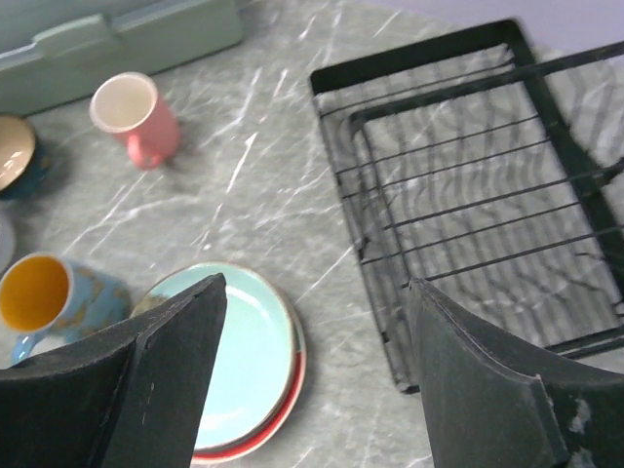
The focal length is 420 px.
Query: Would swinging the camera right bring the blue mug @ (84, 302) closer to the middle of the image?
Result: no
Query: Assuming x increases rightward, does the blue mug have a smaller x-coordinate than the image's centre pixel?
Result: yes
